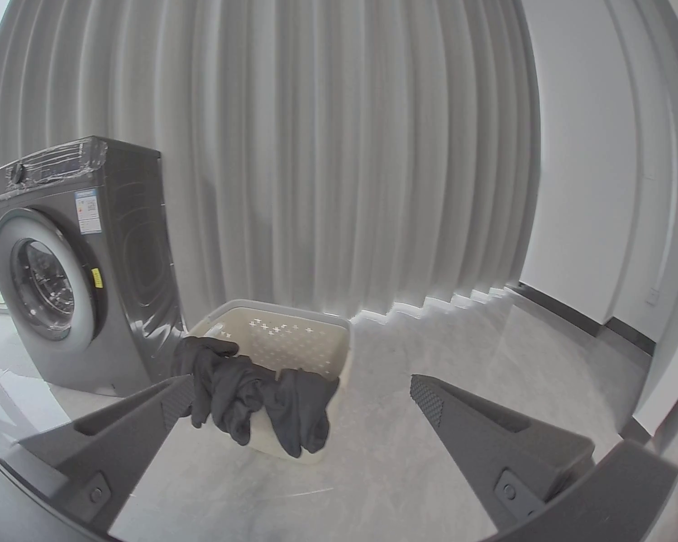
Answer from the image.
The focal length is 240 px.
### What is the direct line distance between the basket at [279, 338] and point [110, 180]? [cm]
65.1 cm

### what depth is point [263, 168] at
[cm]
85.5 cm

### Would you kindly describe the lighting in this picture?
Bright, with light glowing beneath the curtain.

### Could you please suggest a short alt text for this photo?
A two-jawed gripper faces a household scene with a laundry basket and a front-loading washing machine.

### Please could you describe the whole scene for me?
A dark front-loading washing machine stands on the left, near a pale basket with dark fabric draped over its front edge. Long grey curtains hang behind them, with a white wall to the right and a glossy, light-coloured floor below. The two dark jaws of a gripper reach in from the bottom of the view.

